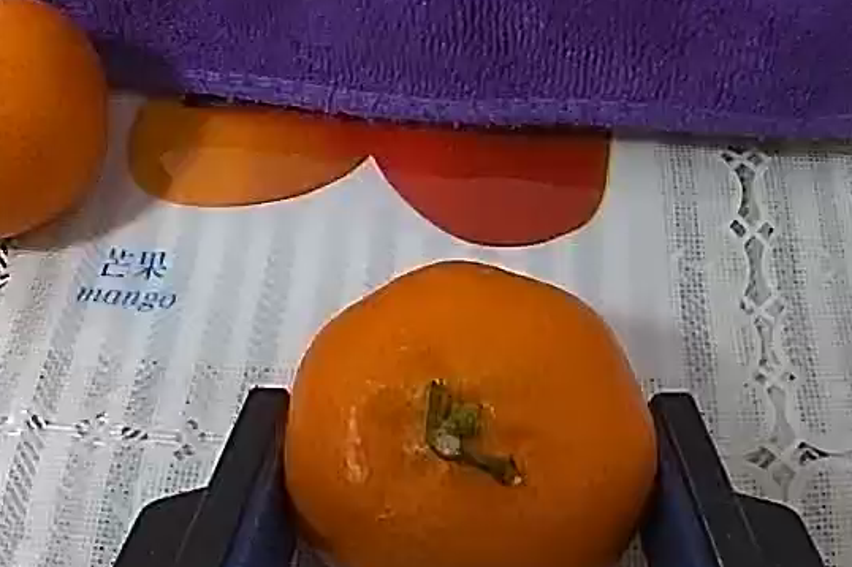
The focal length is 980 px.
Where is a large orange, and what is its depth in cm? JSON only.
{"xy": [464, 433], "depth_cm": 9.5}
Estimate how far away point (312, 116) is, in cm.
16.6
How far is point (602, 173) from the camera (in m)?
0.157
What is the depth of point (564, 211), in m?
0.153
